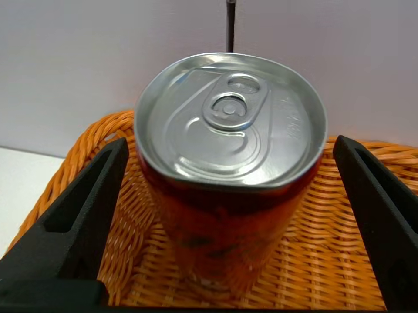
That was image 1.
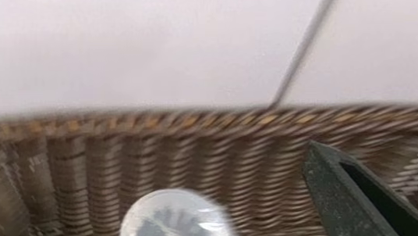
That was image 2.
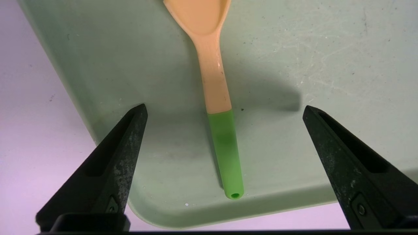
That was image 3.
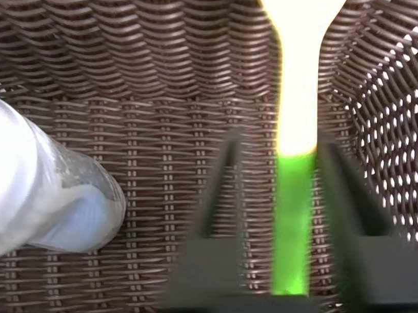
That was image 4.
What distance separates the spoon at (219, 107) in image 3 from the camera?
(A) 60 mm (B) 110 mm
(B)
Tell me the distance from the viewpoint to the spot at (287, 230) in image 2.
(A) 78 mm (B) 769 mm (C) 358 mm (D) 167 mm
(C)
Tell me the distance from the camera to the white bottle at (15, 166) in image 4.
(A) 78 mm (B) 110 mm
(A)
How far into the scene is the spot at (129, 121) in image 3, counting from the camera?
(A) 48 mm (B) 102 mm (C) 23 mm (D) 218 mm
(B)
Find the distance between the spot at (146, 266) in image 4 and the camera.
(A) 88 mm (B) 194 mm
(B)
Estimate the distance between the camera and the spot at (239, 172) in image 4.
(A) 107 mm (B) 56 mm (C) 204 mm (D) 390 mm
(C)
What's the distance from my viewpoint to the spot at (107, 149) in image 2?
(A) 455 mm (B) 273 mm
(B)
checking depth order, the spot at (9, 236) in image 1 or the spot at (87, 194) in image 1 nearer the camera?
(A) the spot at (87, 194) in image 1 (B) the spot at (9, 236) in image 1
(A)
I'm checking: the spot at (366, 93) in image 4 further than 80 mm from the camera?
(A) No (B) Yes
(B)
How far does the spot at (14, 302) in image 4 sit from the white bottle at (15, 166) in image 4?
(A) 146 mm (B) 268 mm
(A)
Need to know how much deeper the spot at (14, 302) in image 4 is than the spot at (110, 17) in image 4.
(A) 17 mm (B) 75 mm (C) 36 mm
(C)
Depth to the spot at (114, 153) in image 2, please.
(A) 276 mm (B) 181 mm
(A)
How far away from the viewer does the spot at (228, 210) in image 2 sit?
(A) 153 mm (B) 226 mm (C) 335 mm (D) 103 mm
(C)
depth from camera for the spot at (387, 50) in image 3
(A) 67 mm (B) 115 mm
(B)
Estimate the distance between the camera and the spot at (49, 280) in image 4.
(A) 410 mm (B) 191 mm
(B)
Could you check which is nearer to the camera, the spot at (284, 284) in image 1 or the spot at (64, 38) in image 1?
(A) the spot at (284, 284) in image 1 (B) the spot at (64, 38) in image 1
(B)
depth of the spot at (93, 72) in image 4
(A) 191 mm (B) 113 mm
(A)
